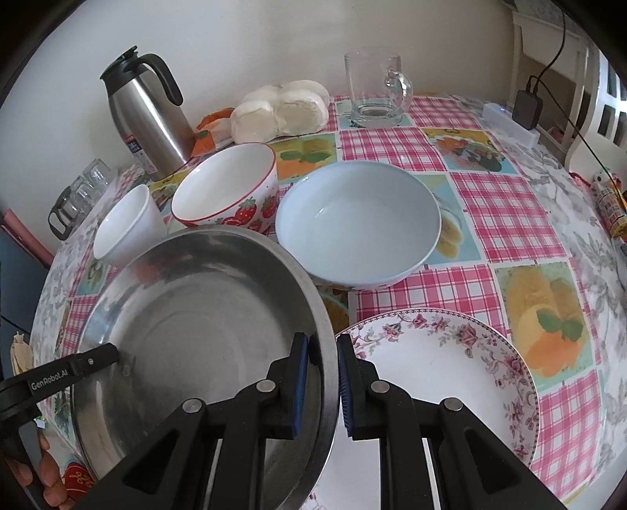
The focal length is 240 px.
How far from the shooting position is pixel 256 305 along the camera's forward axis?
161mm

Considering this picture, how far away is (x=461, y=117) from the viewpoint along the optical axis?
294 millimetres

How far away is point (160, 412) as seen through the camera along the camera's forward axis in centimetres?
13.6

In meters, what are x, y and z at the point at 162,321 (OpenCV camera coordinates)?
(-0.133, 0.038, 0.173)

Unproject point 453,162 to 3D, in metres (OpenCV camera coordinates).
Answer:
(0.167, -0.140, 0.239)

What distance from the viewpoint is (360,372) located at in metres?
0.09

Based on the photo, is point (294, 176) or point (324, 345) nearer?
point (324, 345)

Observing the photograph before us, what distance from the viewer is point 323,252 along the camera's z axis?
0.576 feet

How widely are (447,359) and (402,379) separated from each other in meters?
0.04

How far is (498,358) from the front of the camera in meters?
0.12

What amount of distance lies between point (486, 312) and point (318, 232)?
0.15m

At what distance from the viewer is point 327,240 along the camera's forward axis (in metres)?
0.18

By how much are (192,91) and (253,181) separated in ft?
1.35

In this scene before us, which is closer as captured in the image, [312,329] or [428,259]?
[312,329]

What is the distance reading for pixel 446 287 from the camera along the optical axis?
17.4cm

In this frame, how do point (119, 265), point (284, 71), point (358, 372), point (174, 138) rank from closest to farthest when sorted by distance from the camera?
point (358, 372) → point (119, 265) → point (174, 138) → point (284, 71)

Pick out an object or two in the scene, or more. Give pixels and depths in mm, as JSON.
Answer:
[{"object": "steel pan", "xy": [196, 334], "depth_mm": 162}, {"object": "floral plate", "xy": [451, 373], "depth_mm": 137}]

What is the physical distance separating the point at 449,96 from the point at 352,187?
16.51 inches
